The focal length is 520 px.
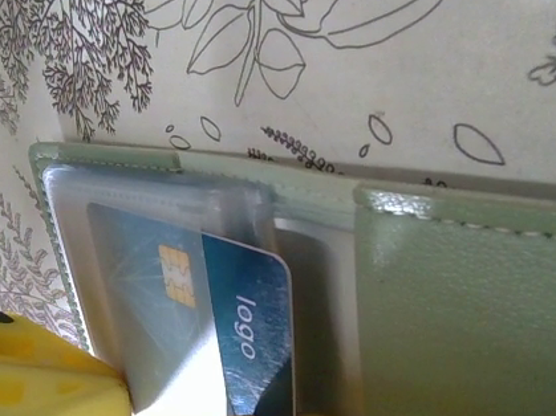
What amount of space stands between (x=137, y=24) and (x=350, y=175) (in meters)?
0.052

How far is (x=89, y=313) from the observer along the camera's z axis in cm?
12.5

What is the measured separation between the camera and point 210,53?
87 millimetres

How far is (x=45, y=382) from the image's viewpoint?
4.30 inches

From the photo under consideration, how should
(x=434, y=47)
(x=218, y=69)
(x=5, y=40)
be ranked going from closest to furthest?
(x=434, y=47) < (x=218, y=69) < (x=5, y=40)

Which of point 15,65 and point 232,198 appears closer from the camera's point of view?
point 232,198

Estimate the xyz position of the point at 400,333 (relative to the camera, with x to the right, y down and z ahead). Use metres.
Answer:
(0.017, 0.017, 0.070)

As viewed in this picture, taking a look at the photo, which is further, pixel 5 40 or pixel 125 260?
pixel 5 40

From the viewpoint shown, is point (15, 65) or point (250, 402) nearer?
point (250, 402)

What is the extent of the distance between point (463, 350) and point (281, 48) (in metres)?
0.049

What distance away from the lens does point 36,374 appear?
110 millimetres

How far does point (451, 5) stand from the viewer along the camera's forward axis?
0.059 metres

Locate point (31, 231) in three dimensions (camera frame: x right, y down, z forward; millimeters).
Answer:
(-82, 8, 171)

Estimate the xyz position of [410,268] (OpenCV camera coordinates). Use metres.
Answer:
(0.017, 0.008, 0.067)

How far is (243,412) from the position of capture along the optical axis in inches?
3.60

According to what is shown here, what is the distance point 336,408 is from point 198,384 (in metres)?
0.029

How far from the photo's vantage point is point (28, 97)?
13.9 centimetres

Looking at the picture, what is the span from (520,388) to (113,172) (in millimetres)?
81

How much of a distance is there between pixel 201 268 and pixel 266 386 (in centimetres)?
2.3

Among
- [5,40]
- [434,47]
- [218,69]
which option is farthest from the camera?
[5,40]

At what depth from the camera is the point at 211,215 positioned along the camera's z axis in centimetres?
8.2

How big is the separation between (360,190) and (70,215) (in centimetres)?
7.2

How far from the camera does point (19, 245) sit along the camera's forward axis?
0.184m
